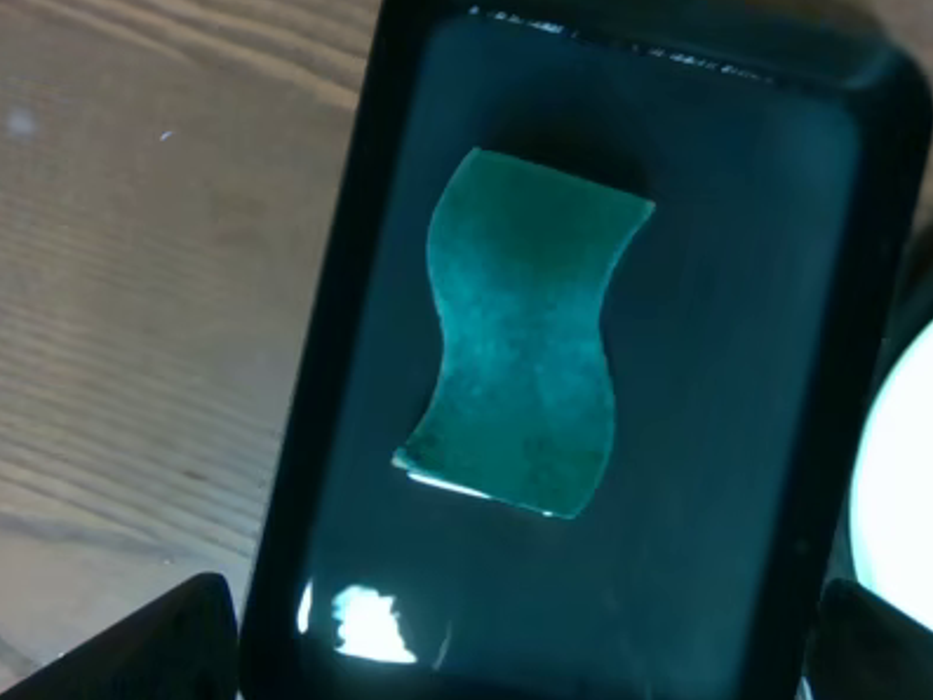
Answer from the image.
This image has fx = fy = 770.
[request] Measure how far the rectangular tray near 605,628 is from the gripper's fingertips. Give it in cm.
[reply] approximately 20.9cm
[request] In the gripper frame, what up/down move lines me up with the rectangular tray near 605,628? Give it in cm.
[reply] down 15.0cm
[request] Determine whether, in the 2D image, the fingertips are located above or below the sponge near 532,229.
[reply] below
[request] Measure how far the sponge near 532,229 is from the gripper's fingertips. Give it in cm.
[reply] approximately 18.1cm
